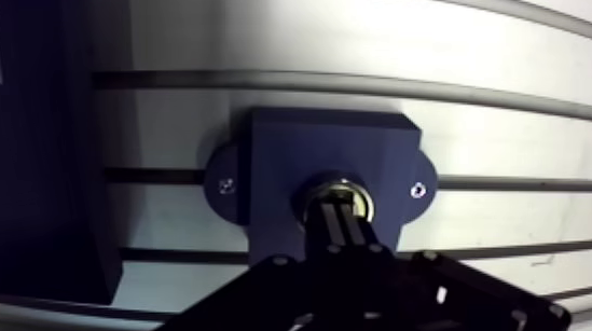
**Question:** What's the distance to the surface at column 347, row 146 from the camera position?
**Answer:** 7.0 inches, roughly.

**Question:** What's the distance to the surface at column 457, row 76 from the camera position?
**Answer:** 7.6 inches, roughly.

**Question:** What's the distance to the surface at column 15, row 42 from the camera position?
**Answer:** 6.1 inches, roughly.

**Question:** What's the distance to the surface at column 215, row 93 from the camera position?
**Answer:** 7.3 inches, roughly.

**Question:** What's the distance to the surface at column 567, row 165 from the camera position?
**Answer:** 8.8 inches, roughly.

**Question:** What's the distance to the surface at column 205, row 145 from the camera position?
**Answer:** 7.7 inches, roughly.

